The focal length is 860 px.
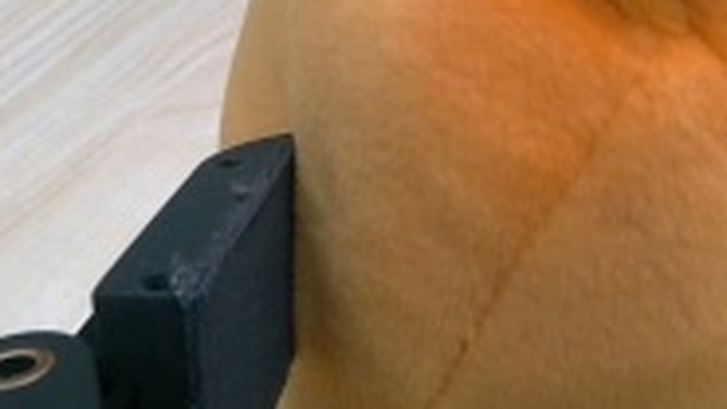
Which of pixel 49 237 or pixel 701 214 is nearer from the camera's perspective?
pixel 701 214

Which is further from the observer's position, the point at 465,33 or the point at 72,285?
the point at 72,285

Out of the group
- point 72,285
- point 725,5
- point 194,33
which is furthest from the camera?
point 194,33

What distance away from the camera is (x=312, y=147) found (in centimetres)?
8.7

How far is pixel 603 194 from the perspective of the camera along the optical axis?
0.072m

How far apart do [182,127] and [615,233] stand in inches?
6.66

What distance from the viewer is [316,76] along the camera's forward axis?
3.33 inches

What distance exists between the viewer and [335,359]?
3.49 inches

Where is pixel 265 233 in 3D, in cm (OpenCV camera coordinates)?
(-0.9, 0.3, 8.3)

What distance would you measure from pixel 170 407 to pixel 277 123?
0.037 metres

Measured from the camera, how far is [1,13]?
0.260m

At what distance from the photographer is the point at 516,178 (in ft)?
0.243

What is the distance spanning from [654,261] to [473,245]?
0.052ft

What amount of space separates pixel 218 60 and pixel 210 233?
0.173 m

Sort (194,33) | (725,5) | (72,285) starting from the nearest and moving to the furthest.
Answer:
(725,5)
(72,285)
(194,33)

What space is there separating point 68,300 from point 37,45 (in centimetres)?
9.2

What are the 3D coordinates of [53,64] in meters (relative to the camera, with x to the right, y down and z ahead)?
(-0.084, -0.039, 0.244)

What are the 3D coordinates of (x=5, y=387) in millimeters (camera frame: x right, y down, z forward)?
(-26, 13, 68)

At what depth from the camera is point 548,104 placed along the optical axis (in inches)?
2.86

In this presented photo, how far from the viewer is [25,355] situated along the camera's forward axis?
0.233 feet

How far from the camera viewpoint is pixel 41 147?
22.2cm

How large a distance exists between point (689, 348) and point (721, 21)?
2.9cm
